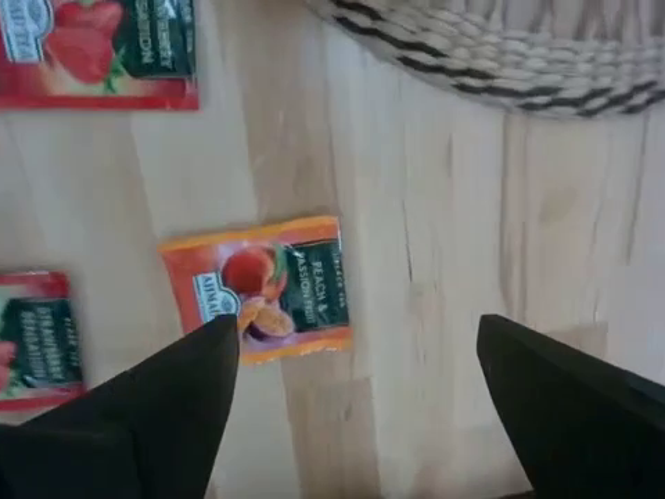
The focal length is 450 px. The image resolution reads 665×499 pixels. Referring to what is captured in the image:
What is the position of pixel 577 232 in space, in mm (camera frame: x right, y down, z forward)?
(119, -8, 223)

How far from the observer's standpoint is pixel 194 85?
0.17 meters

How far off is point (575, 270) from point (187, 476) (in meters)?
0.21

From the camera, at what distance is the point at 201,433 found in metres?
0.08

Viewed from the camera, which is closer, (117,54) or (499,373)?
(499,373)

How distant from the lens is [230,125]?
0.584 feet

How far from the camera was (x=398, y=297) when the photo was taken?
21.6 cm

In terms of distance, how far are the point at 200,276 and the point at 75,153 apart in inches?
2.70

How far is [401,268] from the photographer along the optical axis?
21.1 cm

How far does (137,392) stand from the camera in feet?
0.22

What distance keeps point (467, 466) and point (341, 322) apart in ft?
0.40

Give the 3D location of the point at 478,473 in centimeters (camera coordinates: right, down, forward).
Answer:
(8.4, 12.9, 26.0)

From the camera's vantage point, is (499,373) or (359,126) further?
(359,126)

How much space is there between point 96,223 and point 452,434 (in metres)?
0.21

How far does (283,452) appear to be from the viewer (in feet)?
0.75

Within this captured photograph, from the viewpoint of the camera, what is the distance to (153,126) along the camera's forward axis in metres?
0.17

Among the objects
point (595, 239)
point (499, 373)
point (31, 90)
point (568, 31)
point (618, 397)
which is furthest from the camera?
point (595, 239)

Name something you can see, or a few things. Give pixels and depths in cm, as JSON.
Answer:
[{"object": "orange sachet", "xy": [275, 283], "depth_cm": 19.9}]
